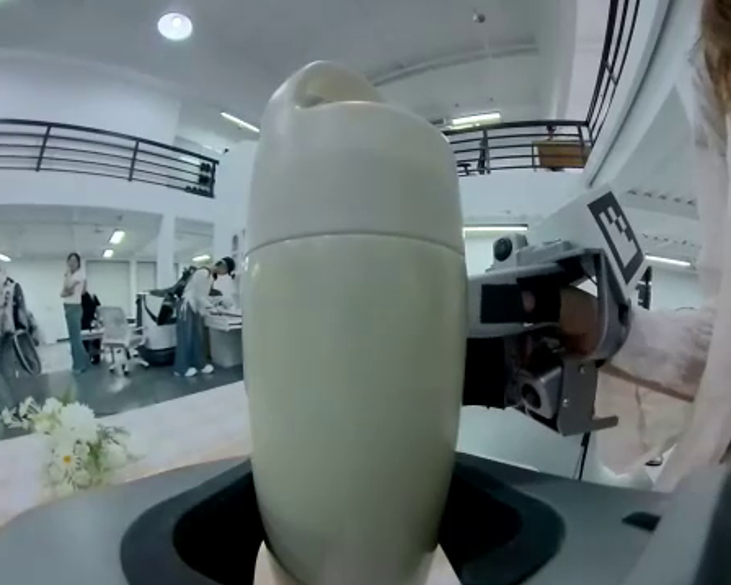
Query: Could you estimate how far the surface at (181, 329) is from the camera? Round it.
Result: About 249 cm.
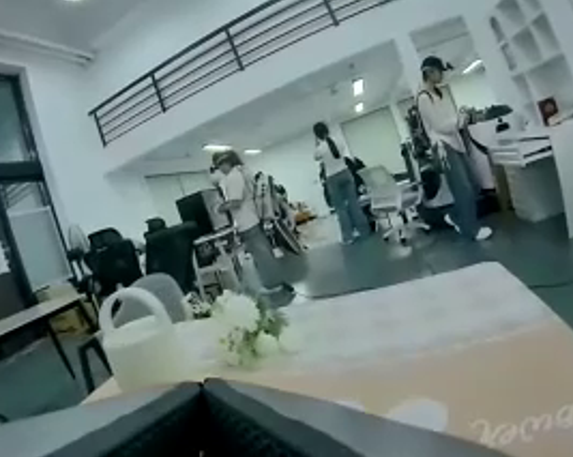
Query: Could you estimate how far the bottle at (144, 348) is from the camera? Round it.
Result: About 22 cm.
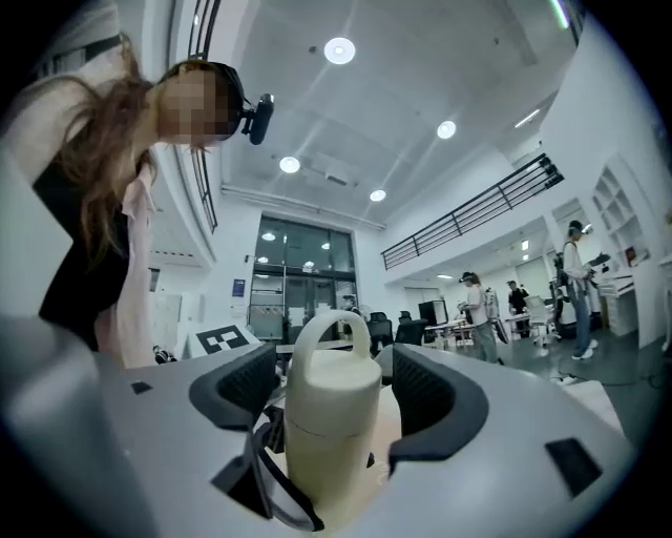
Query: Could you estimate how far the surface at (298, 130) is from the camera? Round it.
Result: About 339 cm.
